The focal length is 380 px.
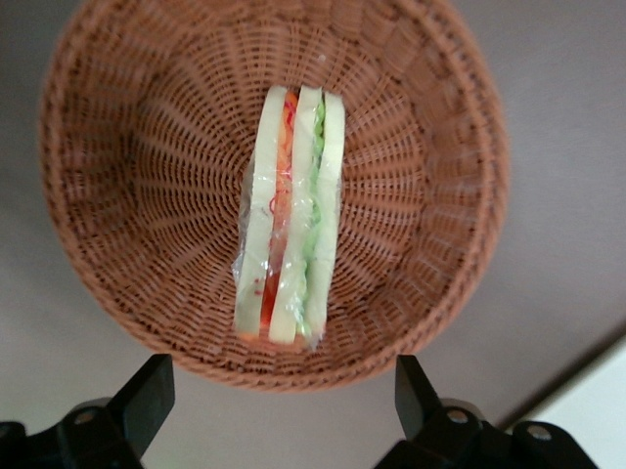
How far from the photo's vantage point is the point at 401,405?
5.32 inches

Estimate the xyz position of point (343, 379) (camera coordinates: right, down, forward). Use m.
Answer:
(0.020, 0.101, 0.273)

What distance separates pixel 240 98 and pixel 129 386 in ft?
0.65

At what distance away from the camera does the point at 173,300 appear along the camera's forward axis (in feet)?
0.98

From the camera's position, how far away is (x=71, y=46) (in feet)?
0.71

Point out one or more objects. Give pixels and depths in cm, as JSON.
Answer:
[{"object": "basket", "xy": [138, 195], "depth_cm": 29.1}, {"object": "sandwich", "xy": [290, 225], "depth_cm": 19.7}]

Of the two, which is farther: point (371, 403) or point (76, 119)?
point (371, 403)

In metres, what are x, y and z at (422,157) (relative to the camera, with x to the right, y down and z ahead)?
(0.074, -0.057, 0.262)

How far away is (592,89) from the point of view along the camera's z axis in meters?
0.25

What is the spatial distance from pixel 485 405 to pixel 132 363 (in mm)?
328

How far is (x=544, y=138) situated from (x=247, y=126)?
0.20 m

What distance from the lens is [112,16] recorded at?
21.6 centimetres

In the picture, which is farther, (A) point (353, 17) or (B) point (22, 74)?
(B) point (22, 74)

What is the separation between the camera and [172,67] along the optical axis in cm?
25.7

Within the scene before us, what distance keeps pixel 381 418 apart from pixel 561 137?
0.909 ft

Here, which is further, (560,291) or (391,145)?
(560,291)

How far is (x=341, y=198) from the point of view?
0.885 ft

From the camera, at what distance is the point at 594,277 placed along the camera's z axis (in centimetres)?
28.9
